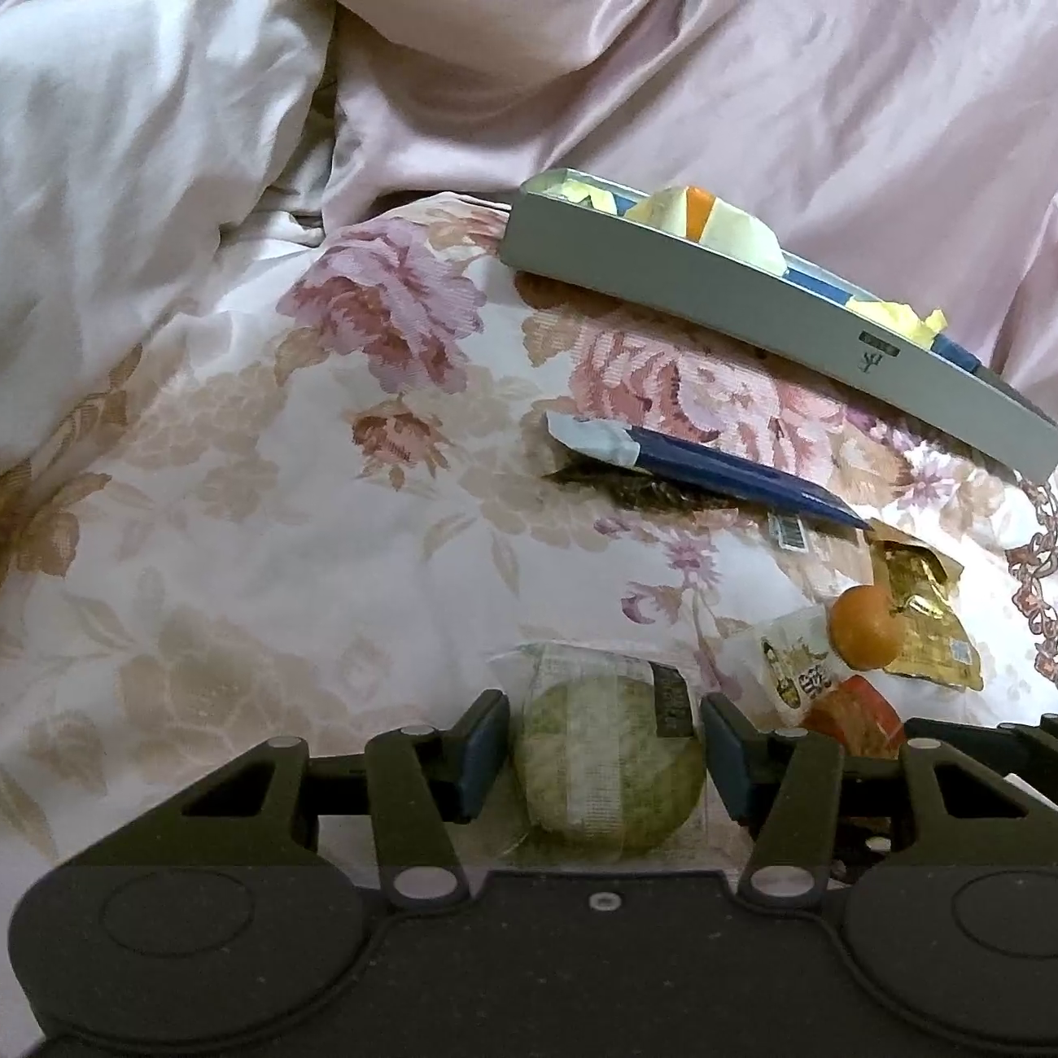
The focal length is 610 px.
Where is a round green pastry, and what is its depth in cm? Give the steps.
Location: (611, 770)
Edge pixels: (513, 764), (694, 723)
Apparent span = sqrt((694 - 513)^2 + (764 - 723)^2) = 186 px
Real span: about 4.2 cm
Depth = focal length * real span / apparent span = 610 * 4.2 / 186 = 13.8 cm
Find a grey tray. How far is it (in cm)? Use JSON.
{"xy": [762, 306], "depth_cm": 25.1}
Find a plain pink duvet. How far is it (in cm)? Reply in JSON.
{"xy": [843, 123], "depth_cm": 44.0}
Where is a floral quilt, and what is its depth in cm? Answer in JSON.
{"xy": [290, 505], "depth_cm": 19.4}
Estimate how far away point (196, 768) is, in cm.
11.8
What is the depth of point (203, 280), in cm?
23.0
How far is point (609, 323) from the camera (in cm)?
27.8
